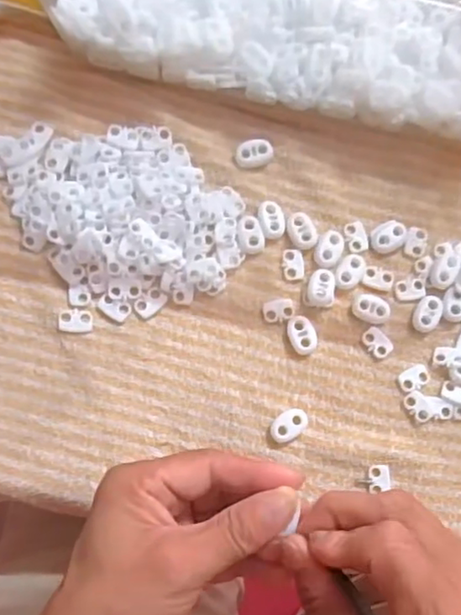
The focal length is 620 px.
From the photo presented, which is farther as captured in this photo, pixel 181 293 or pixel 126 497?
pixel 181 293

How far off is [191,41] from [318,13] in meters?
0.076

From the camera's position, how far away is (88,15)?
1.177ft

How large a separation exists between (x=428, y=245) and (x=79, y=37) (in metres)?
0.223

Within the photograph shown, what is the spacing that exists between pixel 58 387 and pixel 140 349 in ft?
0.164

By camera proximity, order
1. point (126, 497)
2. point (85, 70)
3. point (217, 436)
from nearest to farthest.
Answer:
point (126, 497)
point (217, 436)
point (85, 70)

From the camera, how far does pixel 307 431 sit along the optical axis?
34.8 centimetres

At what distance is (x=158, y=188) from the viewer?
0.368m

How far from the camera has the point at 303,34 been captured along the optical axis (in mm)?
382

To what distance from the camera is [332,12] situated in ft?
1.248

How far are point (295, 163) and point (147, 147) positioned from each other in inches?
3.42

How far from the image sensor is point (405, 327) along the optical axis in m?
0.365

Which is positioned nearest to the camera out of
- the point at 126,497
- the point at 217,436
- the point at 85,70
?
the point at 126,497

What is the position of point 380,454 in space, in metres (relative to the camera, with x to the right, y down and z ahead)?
(0.086, 0.085, 0.343)

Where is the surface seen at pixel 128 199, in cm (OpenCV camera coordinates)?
(-5.7, -5.8, 36.7)

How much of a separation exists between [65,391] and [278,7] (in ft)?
0.810

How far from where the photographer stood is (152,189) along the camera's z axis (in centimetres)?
36.7

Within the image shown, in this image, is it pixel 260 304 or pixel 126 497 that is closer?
pixel 126 497

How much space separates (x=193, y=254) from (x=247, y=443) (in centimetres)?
11.2

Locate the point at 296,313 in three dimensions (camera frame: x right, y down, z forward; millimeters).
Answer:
(39, 6, 364)

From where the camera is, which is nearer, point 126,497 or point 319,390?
point 126,497

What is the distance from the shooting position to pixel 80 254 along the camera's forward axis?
360mm

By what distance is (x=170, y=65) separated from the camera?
1.223ft
